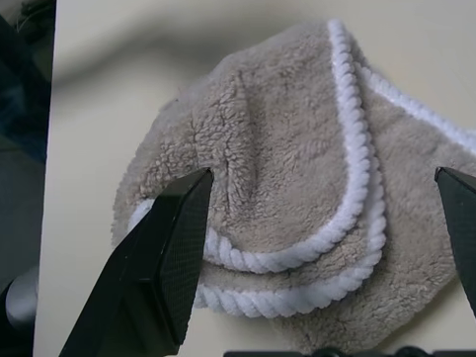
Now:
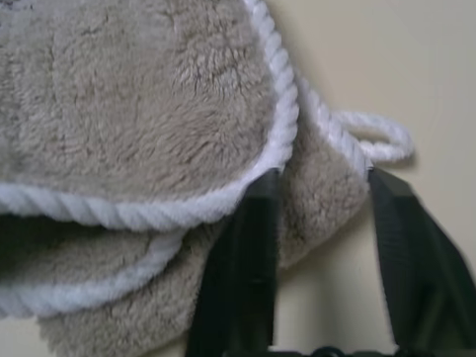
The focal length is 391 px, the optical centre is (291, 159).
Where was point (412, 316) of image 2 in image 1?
on the gripper
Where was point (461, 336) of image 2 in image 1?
on the gripper
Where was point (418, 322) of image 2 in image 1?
on the gripper
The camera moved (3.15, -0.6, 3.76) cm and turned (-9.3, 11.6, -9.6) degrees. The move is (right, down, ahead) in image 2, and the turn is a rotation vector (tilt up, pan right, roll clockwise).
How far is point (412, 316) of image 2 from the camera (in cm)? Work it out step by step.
Match in image 1: it moves with the camera, so can't triangulate
Depth by eye ≈ 8.4 cm
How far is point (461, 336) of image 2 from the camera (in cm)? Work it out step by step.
Match in image 1: it moves with the camera, so can't triangulate
Depth by eye ≈ 6.9 cm
